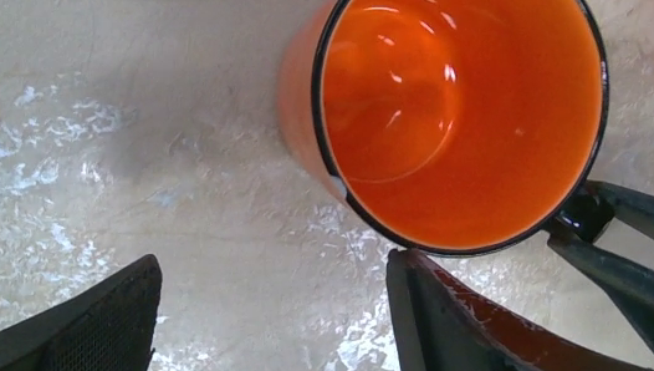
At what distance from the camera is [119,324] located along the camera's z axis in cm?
11.2

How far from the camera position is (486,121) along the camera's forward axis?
0.683 ft

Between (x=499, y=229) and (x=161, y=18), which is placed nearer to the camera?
(x=499, y=229)

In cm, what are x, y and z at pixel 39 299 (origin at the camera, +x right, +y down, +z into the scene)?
(-11.4, 4.5, 20.7)

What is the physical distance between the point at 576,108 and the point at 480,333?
10.2 cm

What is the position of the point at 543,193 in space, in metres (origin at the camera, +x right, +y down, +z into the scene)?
(0.066, 0.002, 0.165)

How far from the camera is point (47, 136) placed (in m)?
0.198

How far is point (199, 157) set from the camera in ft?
0.699

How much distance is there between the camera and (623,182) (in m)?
0.266

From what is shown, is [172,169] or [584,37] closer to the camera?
[584,37]

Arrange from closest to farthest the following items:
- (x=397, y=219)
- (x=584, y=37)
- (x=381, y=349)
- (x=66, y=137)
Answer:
(x=584, y=37) → (x=397, y=219) → (x=66, y=137) → (x=381, y=349)

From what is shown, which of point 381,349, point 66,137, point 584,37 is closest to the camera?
point 584,37

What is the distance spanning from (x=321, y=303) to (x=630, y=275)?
4.79 inches

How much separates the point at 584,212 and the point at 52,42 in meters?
0.196

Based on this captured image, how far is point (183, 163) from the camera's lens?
21.2cm

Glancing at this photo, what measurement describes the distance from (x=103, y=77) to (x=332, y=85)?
89mm

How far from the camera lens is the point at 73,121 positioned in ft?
0.653

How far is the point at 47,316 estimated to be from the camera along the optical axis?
0.096 metres

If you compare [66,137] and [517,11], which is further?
[66,137]

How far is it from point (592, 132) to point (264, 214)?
0.126 meters

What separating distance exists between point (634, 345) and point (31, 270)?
29.2cm

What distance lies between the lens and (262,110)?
21.6cm

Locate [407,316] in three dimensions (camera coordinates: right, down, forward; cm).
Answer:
(1.8, 3.0, 12.5)
